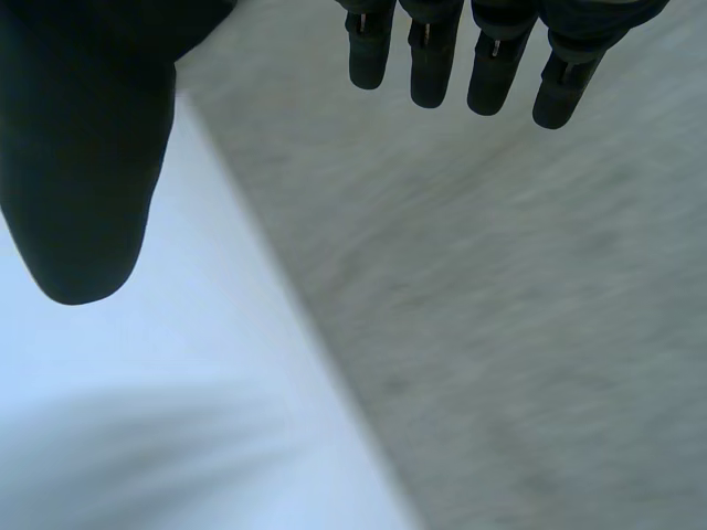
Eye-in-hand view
The camera sees pixel (337, 282) at a depth of 66.3 centimetres.
The photo places pixel (291, 327) at a depth of 59.2 centimetres.
In this image, the depth of pixel (518, 299) is roughly 55.7 centimetres.
Between pixel (312, 346) and pixel (252, 29), the one lying at greater depth is pixel (252, 29).
Pixel (343, 358) lies at roughly 63.6 centimetres from the camera.
Pixel (663, 218) appears at a camera distance of 51.1 centimetres.
The vector from pixel (343, 358) to pixel (663, 218) has a length of 44.5 centimetres.
